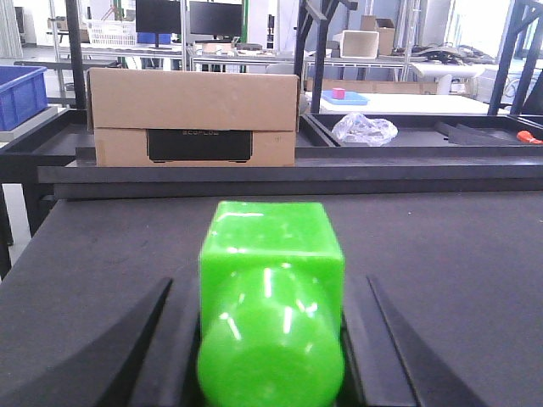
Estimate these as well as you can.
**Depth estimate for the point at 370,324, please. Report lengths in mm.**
89

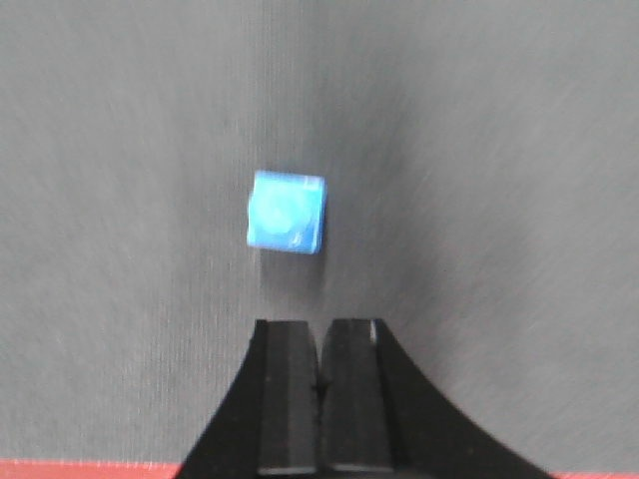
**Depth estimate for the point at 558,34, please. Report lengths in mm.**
247

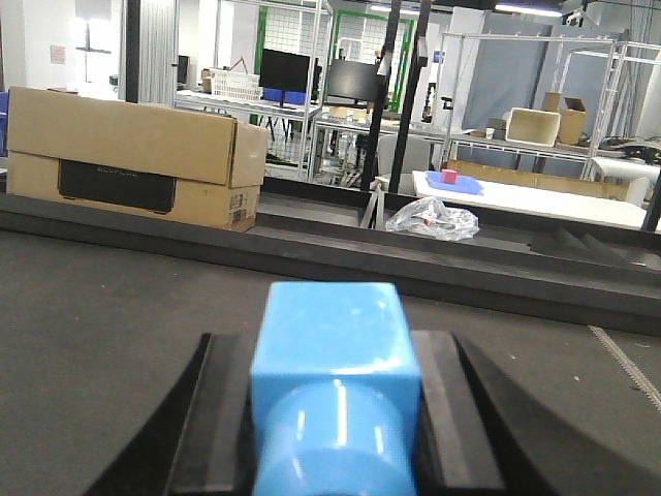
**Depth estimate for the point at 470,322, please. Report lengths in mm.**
904

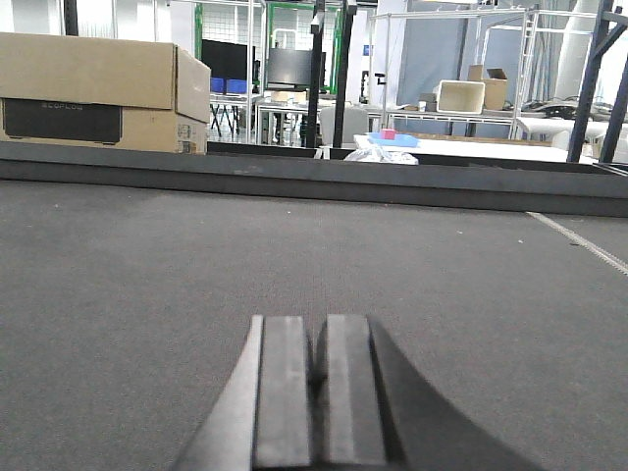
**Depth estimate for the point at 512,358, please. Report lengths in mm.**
453

